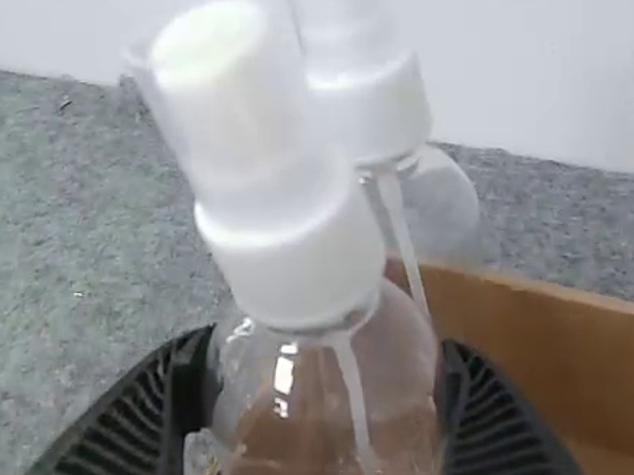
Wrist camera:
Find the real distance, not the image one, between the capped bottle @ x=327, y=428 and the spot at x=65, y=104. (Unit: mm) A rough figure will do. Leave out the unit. 346
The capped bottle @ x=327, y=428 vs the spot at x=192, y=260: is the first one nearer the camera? yes
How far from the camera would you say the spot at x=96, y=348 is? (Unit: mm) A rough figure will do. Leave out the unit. 239
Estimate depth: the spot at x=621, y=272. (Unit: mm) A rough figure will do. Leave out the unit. 234
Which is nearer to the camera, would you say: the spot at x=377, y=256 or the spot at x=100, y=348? spot at x=377, y=256
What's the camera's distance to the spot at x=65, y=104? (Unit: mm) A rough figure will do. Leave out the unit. 392
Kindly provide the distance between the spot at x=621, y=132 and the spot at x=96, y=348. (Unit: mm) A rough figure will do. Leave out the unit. 225
